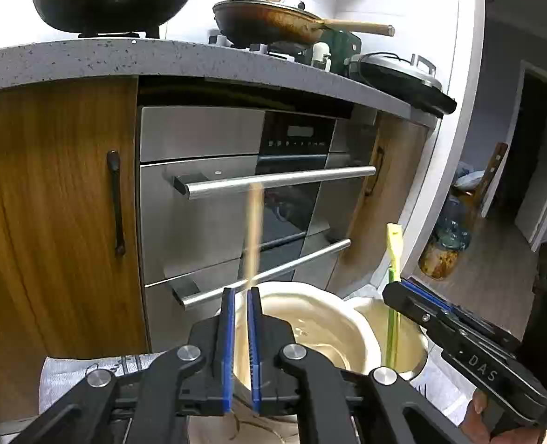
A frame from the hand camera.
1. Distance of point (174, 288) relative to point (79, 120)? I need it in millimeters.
330 millimeters
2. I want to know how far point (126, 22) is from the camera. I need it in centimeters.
39.8 centimeters
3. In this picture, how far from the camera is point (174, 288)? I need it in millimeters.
481 millimeters
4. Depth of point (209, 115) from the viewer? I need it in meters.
0.374 meters
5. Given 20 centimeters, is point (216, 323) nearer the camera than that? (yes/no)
yes
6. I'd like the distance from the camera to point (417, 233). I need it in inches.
42.9 inches
